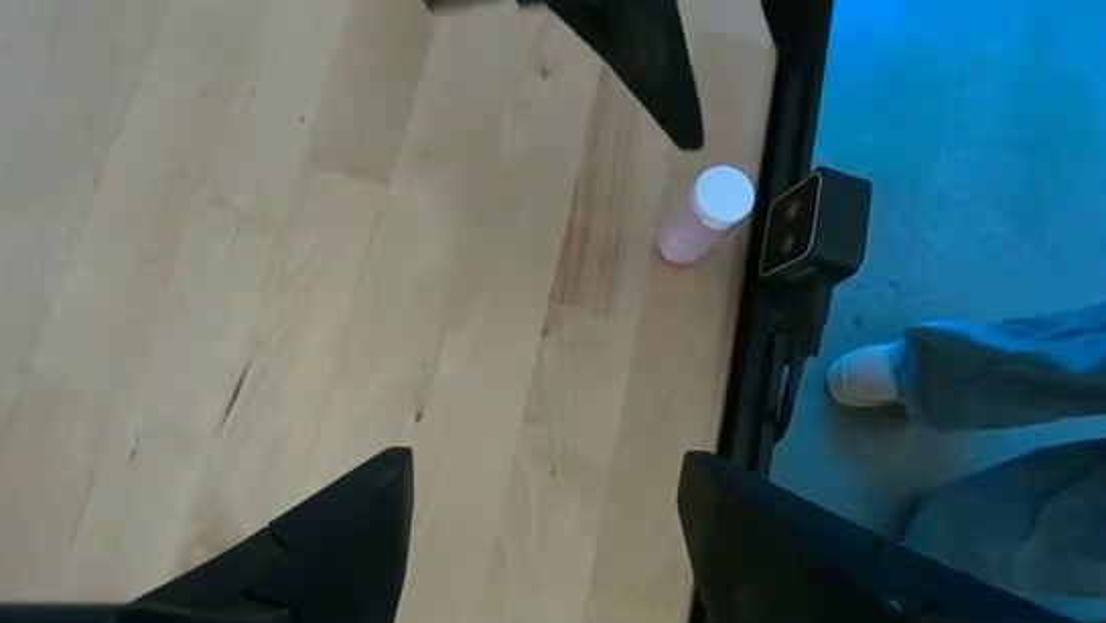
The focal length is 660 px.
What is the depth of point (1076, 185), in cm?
131.0
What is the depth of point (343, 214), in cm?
33.5
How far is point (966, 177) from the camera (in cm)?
130.0
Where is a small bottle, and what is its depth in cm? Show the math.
Location: (715, 210)
Opposite edges: (686, 198), (723, 235)
Span in the image = √((723 - 686)² + (235 - 198)²) = 52 px
Physical span ≈ 2.3 cm
Depth = focal length × physical span / span in the image = 660 × 2.3 / 52 = 29.2 cm
